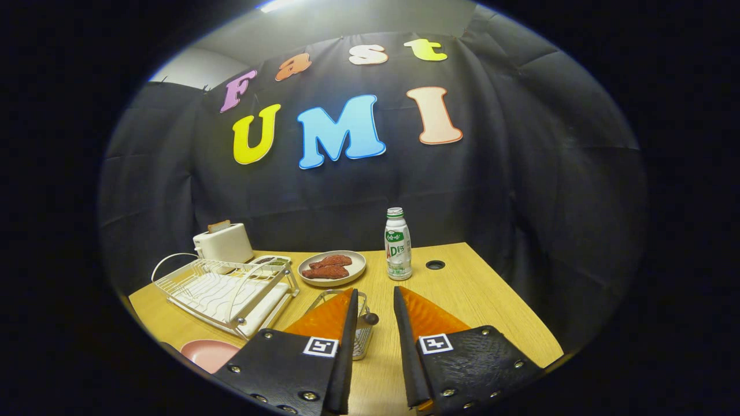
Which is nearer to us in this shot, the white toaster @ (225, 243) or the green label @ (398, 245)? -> In the comparison between the white toaster @ (225, 243) and the green label @ (398, 245), the closer to the camera is the green label.
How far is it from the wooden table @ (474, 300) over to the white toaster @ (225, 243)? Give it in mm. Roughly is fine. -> Between the wooden table @ (474, 300) and the white toaster @ (225, 243), the distance is 754 millimetres.
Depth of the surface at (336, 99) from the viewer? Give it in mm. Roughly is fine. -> Along the camera's viewing axis, the surface at (336, 99) is 622 millimetres out.
